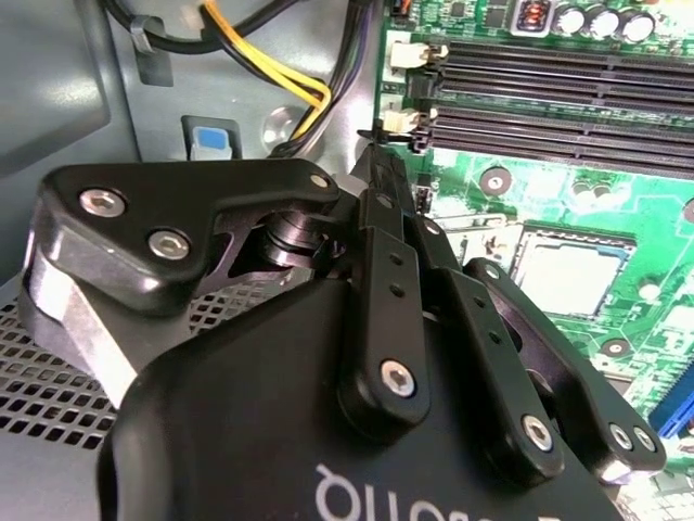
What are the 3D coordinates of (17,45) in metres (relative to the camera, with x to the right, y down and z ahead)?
(-0.101, -0.066, 0.132)

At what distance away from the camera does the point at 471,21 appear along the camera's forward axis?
0.137 metres

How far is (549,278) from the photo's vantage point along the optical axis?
0.591ft

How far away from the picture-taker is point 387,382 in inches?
2.61

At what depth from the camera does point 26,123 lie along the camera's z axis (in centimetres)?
13.8

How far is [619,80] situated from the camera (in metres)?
0.135

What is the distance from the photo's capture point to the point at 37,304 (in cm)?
7.7

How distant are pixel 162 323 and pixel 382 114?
116mm

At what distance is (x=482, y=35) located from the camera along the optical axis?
0.454ft

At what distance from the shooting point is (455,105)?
150 millimetres

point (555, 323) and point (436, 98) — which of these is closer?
point (436, 98)

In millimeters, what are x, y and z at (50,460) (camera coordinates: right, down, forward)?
(-58, 40, 83)

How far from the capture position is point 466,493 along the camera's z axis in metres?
0.064

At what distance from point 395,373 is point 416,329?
14 millimetres

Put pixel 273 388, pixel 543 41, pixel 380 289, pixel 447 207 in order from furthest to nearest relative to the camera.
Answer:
1. pixel 447 207
2. pixel 543 41
3. pixel 380 289
4. pixel 273 388

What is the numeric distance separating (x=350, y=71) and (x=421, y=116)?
28 millimetres

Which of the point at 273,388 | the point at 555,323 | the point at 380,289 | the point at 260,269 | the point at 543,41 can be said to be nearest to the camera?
the point at 273,388

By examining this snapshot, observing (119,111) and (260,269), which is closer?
(260,269)

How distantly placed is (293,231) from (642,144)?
0.402 feet

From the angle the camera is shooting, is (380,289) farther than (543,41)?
No

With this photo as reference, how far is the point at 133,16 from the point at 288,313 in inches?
5.94

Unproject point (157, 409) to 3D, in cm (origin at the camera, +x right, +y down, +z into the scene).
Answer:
(-2.3, 1.9, 5.3)

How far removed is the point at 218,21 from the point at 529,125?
0.106 meters
